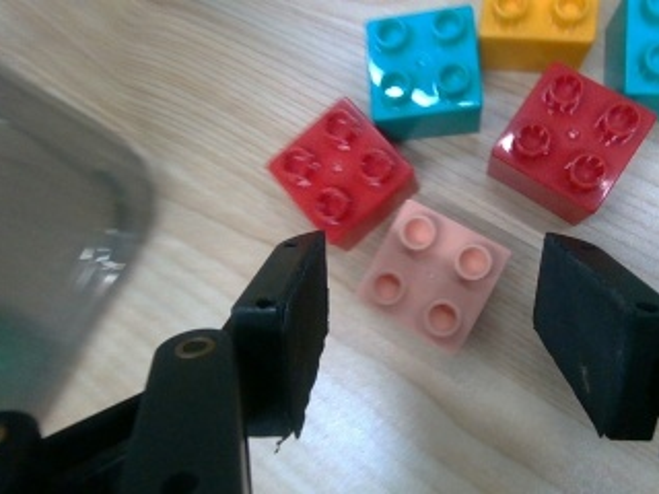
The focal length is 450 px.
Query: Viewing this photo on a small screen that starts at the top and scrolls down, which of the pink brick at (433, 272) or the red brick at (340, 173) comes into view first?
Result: The red brick.
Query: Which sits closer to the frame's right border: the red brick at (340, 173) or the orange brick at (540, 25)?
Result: The orange brick.
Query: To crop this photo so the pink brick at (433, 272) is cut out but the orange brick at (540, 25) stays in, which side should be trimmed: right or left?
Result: Left.
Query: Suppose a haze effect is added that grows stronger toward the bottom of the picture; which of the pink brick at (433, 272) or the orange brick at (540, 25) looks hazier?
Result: The pink brick.
